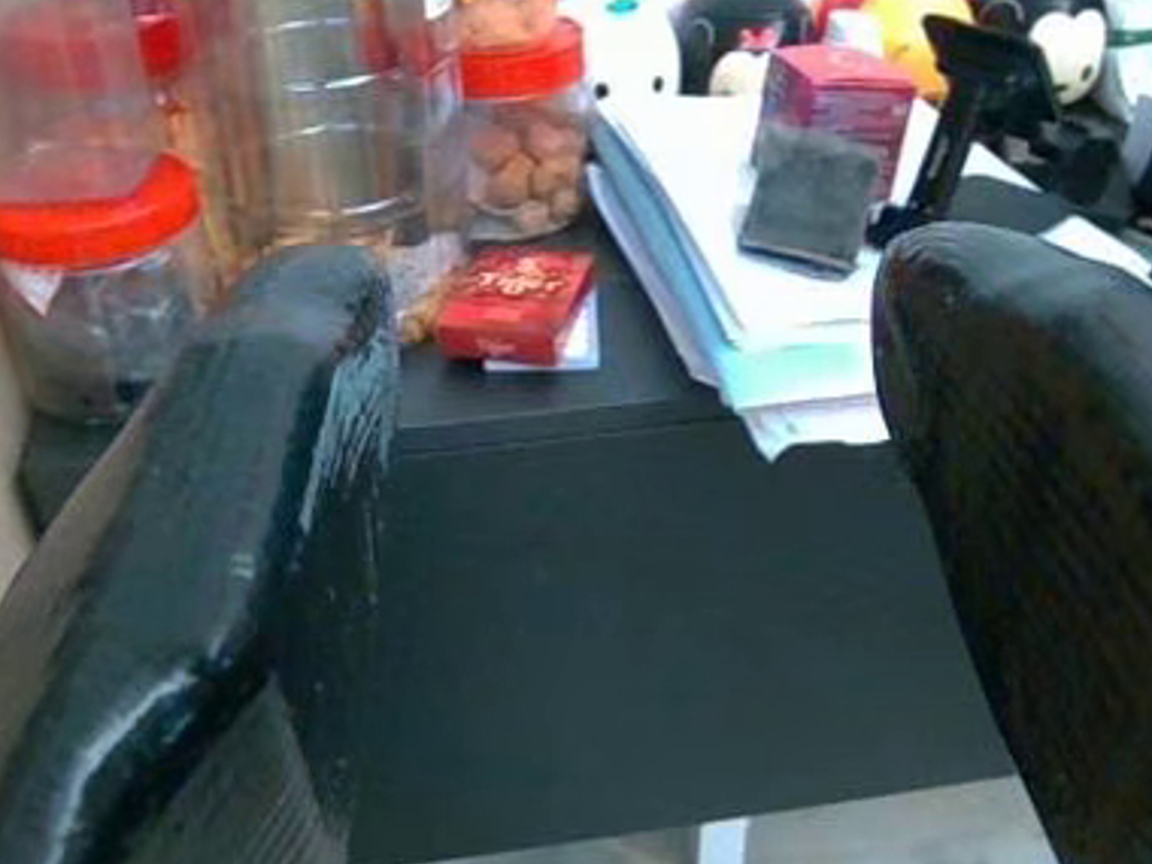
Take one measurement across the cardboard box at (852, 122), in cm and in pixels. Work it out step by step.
True size ≈ 7.6 cm
Edge pixels: (766, 102), (902, 134)
Size in the image = √((902 - 766)² + (134 - 102)²) = 140 px
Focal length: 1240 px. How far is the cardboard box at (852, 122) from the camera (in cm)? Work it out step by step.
Distance = focal length × true size / size in the image = 1240 × 7.6 / 140 = 67.3 cm
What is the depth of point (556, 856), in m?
1.026
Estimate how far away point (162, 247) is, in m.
0.578
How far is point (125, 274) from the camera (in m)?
0.573
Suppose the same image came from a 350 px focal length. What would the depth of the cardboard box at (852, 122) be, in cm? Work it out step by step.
Distance = focal length × true size / size in the image = 350 × 7.6 / 140 = 19.0 cm
